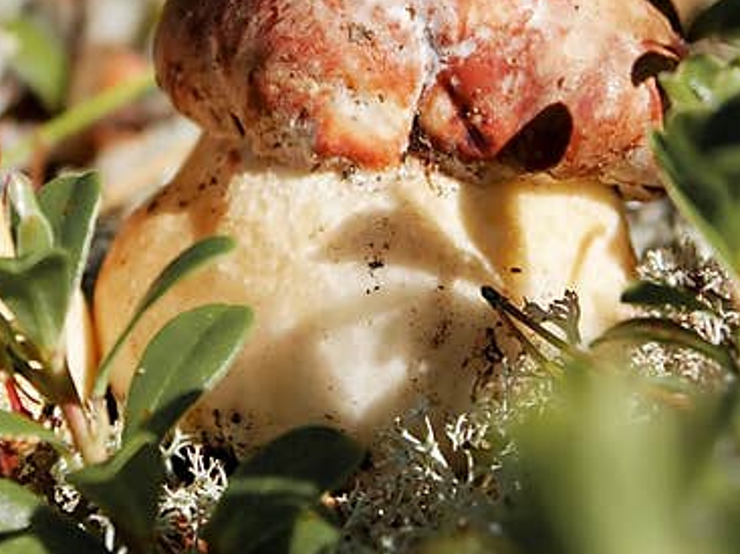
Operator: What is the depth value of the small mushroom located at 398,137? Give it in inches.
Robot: 9.2 inches
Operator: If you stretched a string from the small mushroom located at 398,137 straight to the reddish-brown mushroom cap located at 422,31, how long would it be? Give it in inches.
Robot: 0.4 inches
